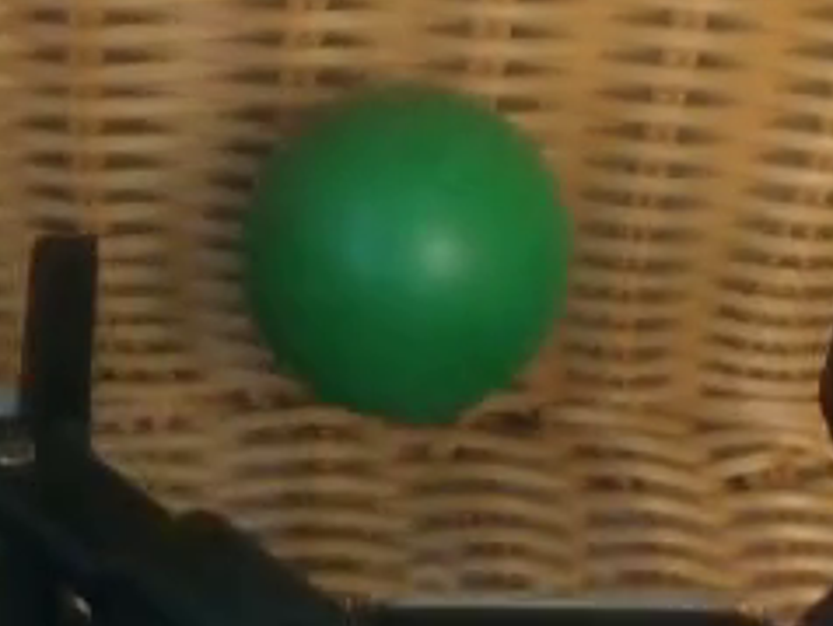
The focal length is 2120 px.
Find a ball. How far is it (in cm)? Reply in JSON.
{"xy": [407, 253], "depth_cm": 27.1}
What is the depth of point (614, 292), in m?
0.317
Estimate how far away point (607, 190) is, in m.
0.306
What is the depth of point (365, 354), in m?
0.280
